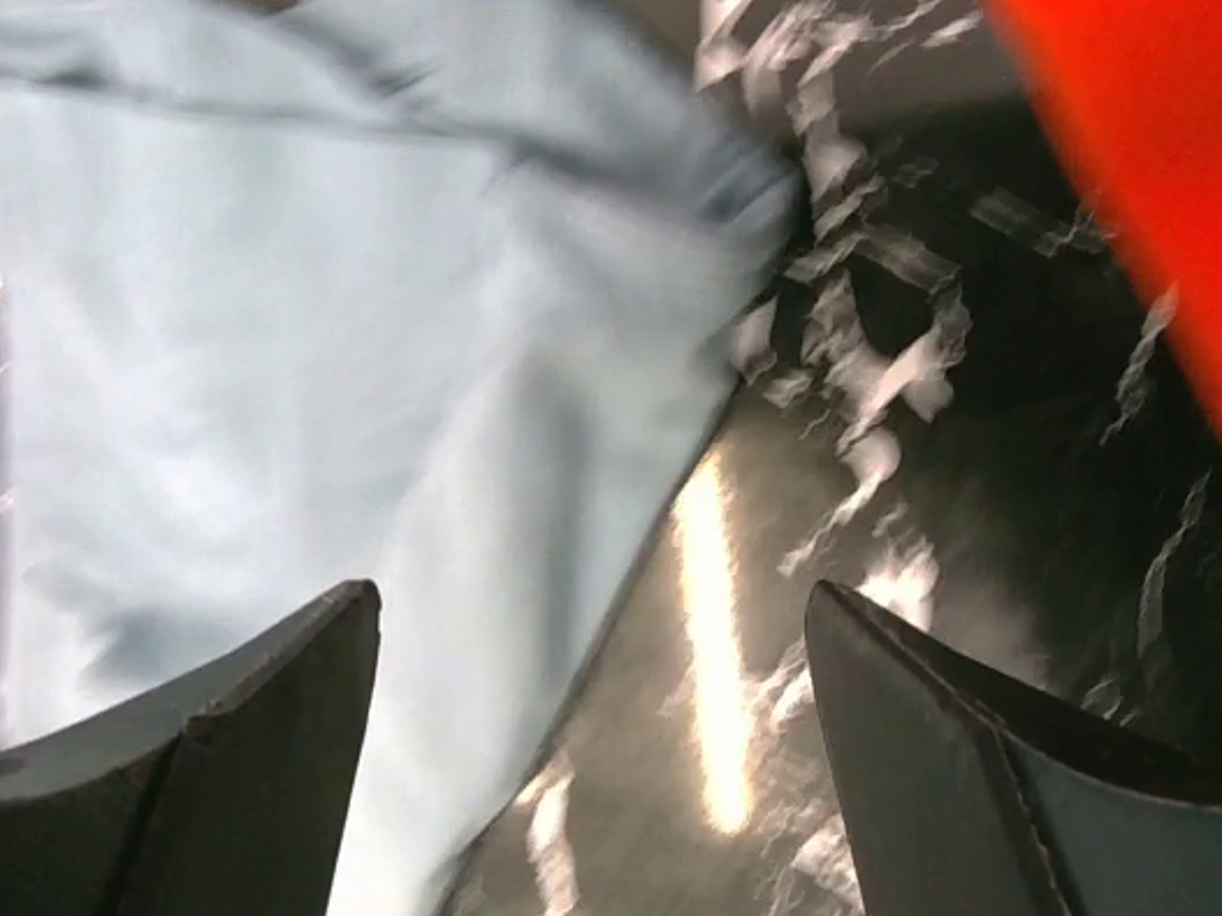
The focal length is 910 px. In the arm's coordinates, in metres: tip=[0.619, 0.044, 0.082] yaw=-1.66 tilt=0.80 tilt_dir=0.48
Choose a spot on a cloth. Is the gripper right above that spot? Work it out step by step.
Cloth: at (376, 270)
Where the gripper would land: (739, 509)
Offset right in the image ≈ -0.100 m
Offset up in the image ≈ 0.054 m
Image right, in the arm's axes = (cos(yaw), sin(yaw)) = (cos(-1.66), sin(-1.66)) = (-0.089, -0.996)
Image up, in the arm's axes = (-sin(yaw), cos(yaw)) = (0.996, -0.089)
Move = offset right × image right + offset up × image up = -0.100 × (-0.089, -0.996) + 0.054 × (0.996, -0.089) = (0.063, 0.095) m
New position = tip + move = (0.619, 0.044) + (0.063, 0.095) = (0.682, 0.139) m
Distance to move = √(0.063² + 0.095²) = 0.114 m
Lined up (within 0.02 m)? 0.114 ≥ 0.02, so no
